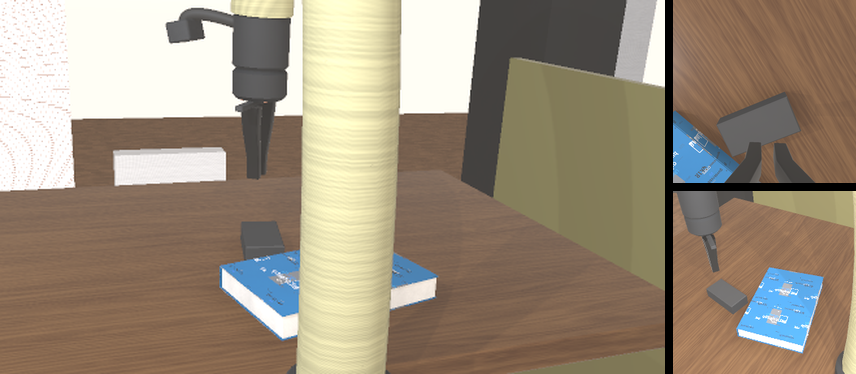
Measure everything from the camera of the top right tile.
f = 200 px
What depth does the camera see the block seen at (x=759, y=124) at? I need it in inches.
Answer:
9.1 inches.
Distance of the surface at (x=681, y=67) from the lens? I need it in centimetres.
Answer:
24.2 centimetres.
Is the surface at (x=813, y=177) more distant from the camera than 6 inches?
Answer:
Yep.
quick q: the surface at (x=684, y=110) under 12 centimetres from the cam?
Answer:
Nope.
